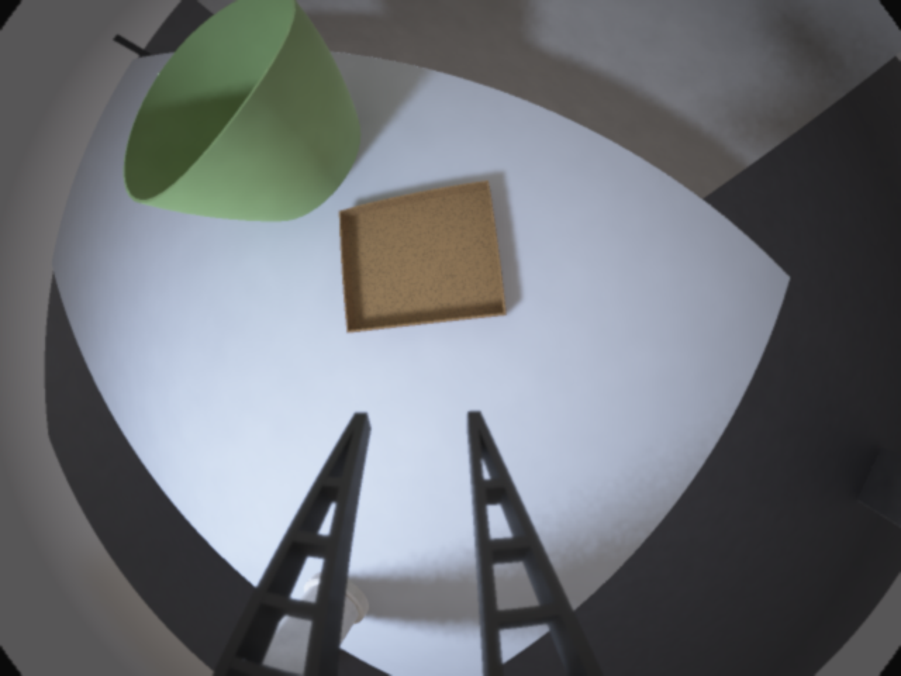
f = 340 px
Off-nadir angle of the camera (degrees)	11°
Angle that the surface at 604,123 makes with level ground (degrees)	90°
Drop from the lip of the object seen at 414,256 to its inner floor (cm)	1.7 cm
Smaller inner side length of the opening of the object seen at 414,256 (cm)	11.7 cm
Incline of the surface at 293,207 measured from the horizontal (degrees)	78°
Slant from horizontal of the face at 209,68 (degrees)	85°
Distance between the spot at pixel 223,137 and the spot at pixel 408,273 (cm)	20.1 cm
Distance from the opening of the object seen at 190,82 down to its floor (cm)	17.2 cm
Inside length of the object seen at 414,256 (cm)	14.3 cm
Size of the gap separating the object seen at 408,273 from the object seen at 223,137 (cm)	2.9 cm
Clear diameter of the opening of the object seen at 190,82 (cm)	21.2 cm
